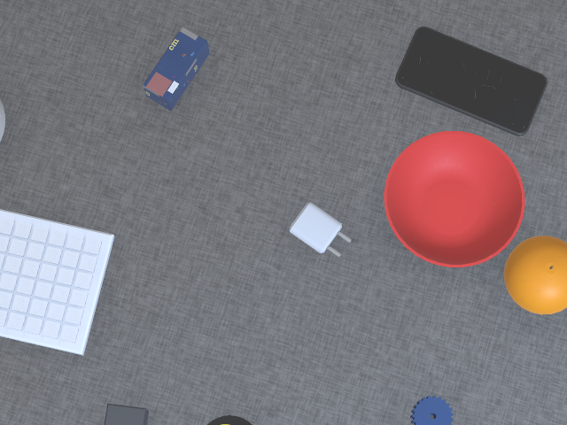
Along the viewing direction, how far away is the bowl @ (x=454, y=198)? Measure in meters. 1.45 m.
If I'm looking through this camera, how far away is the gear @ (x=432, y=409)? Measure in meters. 1.38 m.
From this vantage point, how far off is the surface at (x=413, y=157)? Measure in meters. 1.43 m.
